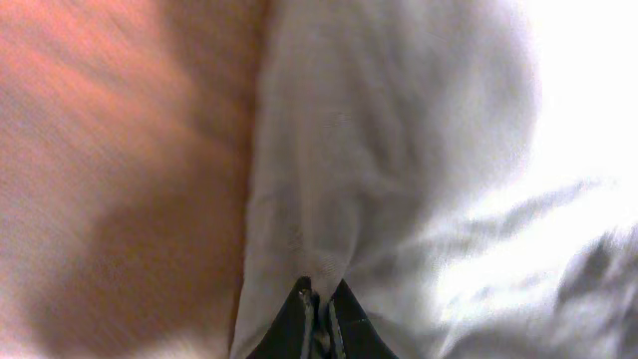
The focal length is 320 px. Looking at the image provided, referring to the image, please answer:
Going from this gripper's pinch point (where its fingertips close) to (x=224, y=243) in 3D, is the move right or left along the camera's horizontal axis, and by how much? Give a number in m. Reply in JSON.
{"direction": "left", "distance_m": 0.032}

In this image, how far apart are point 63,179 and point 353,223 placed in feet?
0.299

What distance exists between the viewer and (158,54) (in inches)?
4.03

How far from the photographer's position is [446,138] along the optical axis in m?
0.134

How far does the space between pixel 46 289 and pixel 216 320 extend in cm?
4.9

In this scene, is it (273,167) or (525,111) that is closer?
(273,167)

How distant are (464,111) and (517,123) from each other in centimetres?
3.1

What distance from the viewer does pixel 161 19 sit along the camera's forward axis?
0.103 meters

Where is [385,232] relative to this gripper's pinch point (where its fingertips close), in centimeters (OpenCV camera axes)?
(2.6, -1.3, 3.1)

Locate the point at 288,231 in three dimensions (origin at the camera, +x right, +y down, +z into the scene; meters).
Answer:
(-0.011, 0.018, 0.113)

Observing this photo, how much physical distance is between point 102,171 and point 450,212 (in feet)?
0.419

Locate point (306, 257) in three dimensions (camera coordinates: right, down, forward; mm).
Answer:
(-5, 28, 115)

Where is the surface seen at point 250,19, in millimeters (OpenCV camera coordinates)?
(-26, -58, 117)

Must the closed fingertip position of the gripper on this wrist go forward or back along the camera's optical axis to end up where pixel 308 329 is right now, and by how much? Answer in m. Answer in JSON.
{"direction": "back", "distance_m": 0.028}

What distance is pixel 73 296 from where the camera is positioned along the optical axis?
91 mm

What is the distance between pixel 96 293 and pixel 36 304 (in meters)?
0.013

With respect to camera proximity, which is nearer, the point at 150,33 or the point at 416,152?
the point at 150,33

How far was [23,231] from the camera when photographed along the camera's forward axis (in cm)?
8.7

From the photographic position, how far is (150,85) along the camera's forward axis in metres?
0.101

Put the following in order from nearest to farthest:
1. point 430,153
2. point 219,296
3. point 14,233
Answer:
point 14,233
point 219,296
point 430,153

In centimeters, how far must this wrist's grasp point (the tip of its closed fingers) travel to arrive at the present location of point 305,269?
2.1

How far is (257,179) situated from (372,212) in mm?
44

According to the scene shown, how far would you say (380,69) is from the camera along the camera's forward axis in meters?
0.119

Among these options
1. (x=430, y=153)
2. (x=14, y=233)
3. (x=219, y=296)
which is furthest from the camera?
(x=430, y=153)

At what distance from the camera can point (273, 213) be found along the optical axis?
0.369ft

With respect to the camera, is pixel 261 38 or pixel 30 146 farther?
pixel 261 38

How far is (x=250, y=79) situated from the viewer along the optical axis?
11.6 centimetres
